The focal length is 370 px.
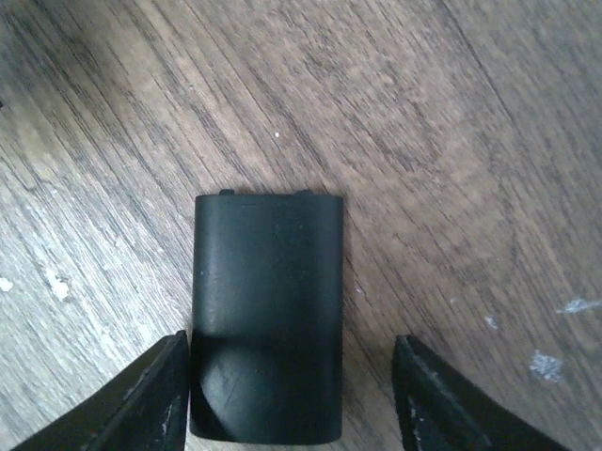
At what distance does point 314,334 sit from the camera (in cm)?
9.1

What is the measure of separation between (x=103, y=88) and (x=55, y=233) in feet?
0.142

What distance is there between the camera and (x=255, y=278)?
0.301ft

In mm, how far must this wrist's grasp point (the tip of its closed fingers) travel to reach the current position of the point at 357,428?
26

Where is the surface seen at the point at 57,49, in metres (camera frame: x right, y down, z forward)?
(-0.068, -0.050, 0.103)

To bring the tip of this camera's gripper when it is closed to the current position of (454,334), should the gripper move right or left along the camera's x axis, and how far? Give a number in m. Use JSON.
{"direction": "right", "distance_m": 0.039}

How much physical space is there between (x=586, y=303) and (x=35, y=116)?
15.8cm

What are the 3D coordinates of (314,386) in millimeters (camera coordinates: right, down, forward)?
(4, 40, 90)

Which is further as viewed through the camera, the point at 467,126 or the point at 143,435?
the point at 467,126

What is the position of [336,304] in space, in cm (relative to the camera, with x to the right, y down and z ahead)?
(0.9, 2.0, 9.3)

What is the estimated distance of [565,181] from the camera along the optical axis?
9.3 centimetres

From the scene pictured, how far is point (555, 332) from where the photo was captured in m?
0.094

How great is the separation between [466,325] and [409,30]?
7.9cm

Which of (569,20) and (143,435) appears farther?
(569,20)

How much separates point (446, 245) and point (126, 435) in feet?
0.268

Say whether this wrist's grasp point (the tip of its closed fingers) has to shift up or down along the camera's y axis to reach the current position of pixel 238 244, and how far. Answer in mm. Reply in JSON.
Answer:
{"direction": "up", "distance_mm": 30}

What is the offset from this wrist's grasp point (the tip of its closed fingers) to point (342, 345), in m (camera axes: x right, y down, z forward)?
(0.010, -0.003, 0.001)

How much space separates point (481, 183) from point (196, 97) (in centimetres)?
7.9

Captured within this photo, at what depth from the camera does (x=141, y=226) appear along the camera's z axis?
0.335 ft

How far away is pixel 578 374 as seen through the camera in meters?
0.094

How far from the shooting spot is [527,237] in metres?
0.094

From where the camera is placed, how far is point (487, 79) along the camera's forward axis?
0.094 metres

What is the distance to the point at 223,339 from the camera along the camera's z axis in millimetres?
91

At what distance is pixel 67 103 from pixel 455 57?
0.351 ft
